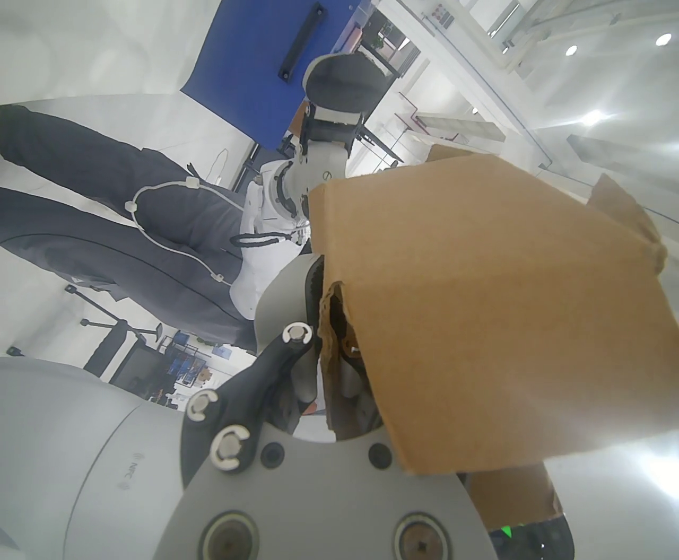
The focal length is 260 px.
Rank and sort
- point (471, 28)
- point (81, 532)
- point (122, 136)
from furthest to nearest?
1. point (471, 28)
2. point (122, 136)
3. point (81, 532)

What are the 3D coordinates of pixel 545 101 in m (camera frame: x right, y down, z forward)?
(4.032, -3.339, 4.392)

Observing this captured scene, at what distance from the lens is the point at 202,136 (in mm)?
2248

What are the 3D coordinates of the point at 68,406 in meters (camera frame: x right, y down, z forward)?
(-0.315, 0.152, 0.281)

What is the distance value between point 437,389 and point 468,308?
0.080 feet

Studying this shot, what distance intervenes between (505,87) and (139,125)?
18.988 feet

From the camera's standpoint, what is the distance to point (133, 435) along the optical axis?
295mm

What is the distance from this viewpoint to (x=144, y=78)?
0.33 meters

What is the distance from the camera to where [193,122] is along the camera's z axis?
1.98 m

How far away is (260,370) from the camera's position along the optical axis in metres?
0.08

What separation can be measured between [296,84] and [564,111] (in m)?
6.10

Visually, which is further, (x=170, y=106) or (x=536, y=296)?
(x=170, y=106)

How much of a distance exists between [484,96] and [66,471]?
245.64 inches

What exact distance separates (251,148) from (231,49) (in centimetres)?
376.7

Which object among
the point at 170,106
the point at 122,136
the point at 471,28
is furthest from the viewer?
the point at 471,28

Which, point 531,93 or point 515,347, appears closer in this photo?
point 515,347

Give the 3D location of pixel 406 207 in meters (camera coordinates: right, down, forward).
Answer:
(0.030, -0.029, 0.100)

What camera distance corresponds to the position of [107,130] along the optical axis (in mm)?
1215

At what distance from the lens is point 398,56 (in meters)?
5.27

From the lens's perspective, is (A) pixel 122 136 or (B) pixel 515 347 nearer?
(B) pixel 515 347

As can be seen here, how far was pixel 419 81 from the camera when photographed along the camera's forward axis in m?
5.75

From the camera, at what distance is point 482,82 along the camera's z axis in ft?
13.96

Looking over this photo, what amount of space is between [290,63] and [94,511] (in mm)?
709
